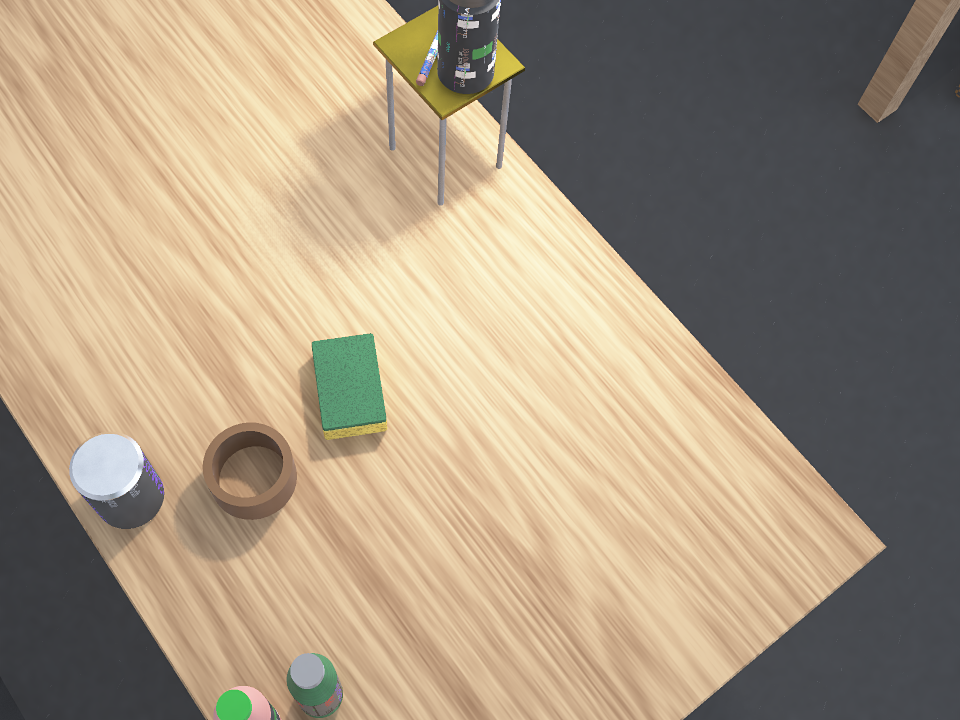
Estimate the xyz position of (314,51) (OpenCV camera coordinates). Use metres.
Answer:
(-0.223, -0.415, 1.506)

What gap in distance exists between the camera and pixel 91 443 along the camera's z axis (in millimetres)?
1142

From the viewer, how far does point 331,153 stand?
4.717 ft

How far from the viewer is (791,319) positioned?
2307 millimetres

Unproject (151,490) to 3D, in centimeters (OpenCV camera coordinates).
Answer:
(-34.6, 13.8, 117.9)

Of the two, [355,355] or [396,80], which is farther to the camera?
[396,80]

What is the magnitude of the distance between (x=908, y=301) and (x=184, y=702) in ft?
5.342

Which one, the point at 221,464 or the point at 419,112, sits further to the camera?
the point at 419,112

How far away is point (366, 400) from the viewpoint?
1.258 m

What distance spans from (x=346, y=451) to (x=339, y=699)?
27.7 centimetres

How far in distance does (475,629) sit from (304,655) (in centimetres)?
22.8

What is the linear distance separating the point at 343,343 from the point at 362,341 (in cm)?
2.2

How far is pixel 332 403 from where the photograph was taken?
1.255 metres

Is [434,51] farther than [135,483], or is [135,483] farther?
[434,51]

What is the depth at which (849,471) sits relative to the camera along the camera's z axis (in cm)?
217.2

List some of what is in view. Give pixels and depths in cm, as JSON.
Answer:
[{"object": "bottle", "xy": [315, 685], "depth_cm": 102.0}, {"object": "pencil", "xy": [428, 62], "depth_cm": 124.5}]

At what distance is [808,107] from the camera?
254.0cm

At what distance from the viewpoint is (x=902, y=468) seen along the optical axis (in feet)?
7.150
